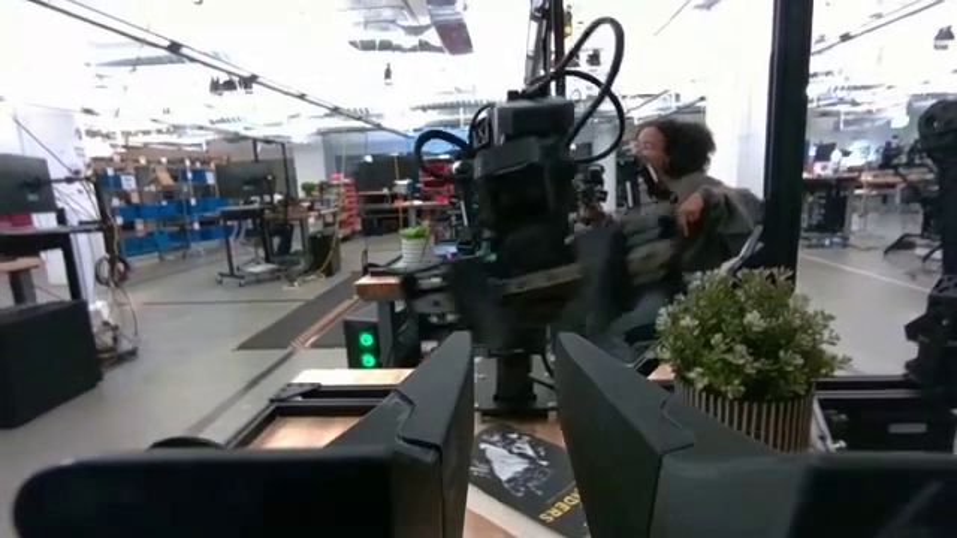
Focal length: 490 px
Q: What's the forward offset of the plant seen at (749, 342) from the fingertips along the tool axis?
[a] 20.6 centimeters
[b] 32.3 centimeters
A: [b] 32.3 centimeters
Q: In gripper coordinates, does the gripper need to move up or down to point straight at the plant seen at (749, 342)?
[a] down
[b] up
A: [a] down
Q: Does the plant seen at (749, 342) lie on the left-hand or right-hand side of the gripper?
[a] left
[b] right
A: [b] right
